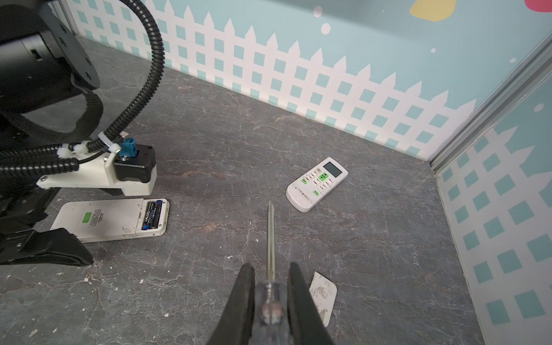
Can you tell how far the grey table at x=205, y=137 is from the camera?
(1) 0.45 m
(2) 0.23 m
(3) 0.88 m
(1)
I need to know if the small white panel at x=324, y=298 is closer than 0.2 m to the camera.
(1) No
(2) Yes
(1)
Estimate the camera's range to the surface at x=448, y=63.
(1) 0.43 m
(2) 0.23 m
(1)
